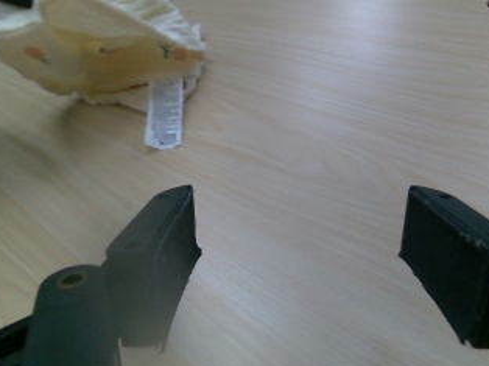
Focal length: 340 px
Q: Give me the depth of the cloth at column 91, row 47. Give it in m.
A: Depth: 0.262 m.
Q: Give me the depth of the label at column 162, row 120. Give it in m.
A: Depth: 0.274 m.
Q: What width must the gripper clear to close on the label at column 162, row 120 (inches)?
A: About 1.1 in across.
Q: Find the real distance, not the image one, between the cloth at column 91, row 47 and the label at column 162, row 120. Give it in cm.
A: Straight line: 7.7 cm.
